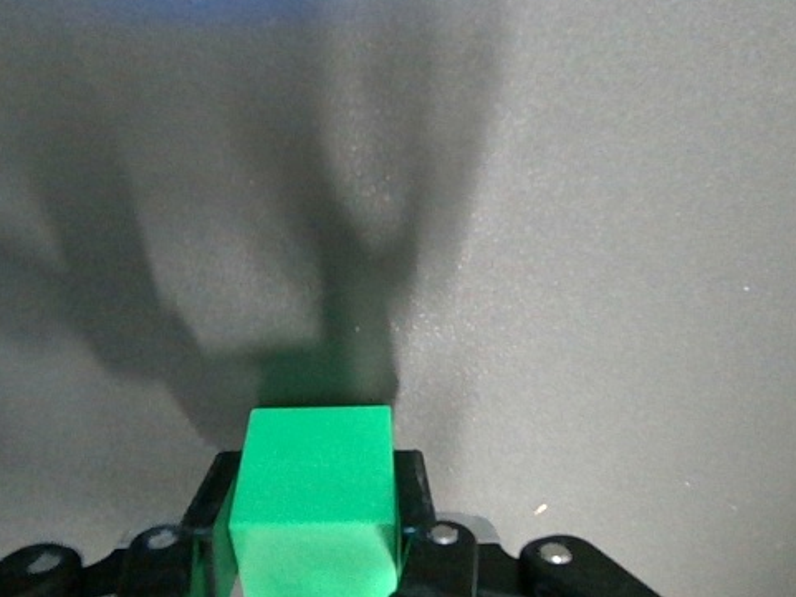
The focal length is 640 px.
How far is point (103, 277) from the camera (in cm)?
13.5
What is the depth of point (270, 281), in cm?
13.9
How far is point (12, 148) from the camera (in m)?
0.117
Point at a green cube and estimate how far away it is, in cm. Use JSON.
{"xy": [313, 515], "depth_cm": 13.1}
